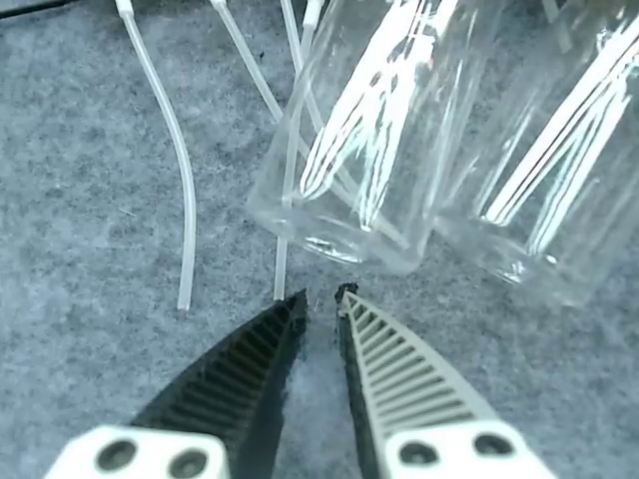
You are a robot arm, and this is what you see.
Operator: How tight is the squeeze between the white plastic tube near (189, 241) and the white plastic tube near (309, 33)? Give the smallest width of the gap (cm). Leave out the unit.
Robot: 4.3
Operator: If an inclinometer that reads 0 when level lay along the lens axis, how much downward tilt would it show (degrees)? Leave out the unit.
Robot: 84
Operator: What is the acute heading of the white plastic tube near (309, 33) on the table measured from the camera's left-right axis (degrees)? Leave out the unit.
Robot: 79
